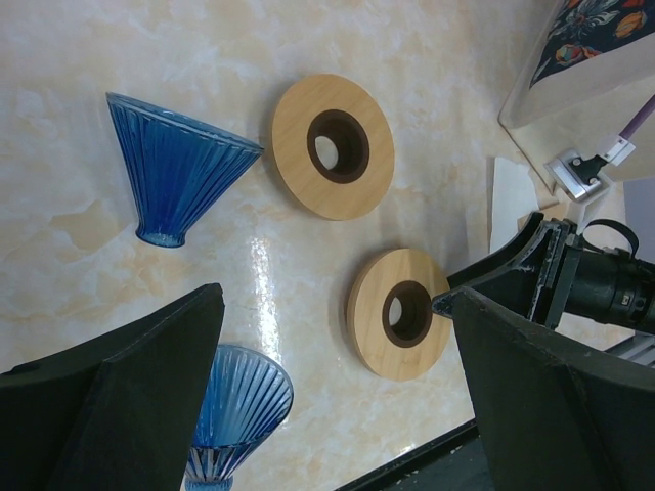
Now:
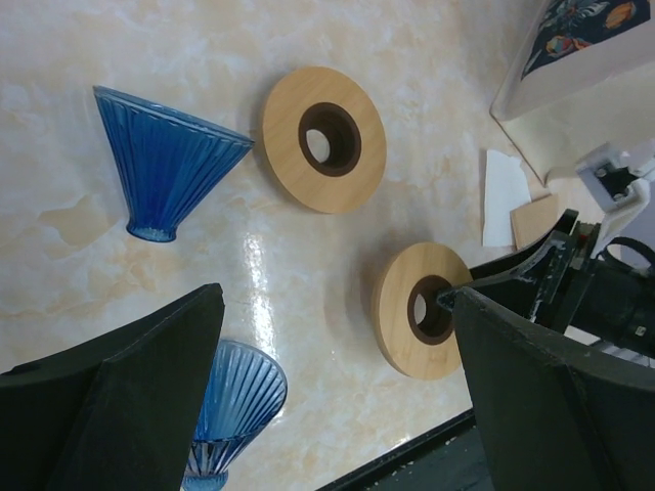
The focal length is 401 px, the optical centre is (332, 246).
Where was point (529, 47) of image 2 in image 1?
[538, 55]
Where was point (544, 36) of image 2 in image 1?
[554, 44]
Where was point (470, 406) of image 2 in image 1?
[473, 413]
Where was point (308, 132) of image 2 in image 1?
[317, 139]
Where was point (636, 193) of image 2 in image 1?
moved
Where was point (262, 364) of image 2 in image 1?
[268, 370]
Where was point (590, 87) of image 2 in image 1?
[599, 96]
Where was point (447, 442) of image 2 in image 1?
[452, 451]
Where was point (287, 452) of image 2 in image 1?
[291, 459]
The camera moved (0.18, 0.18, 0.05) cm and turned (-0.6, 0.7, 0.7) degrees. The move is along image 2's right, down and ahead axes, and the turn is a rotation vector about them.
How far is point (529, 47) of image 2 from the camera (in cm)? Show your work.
Match in image 1: (538, 55)
Lens distortion: small
With the camera's turn undone = (538, 55) rotated by (0.6, -0.7, -0.7) degrees = (531, 49)
Parallax in x = 531 - 529 = 2 px, too small to triangulate
Depth ~ 50.8 cm
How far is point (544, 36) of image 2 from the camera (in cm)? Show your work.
Match in image 1: (554, 44)
Lens distortion: small
With the camera's turn undone = (554, 44) rotated by (0.6, -0.7, -0.7) degrees = (546, 37)
Parallax in x = 546 - 544 = 2 px, too small to triangulate
Depth ~ 48.0 cm
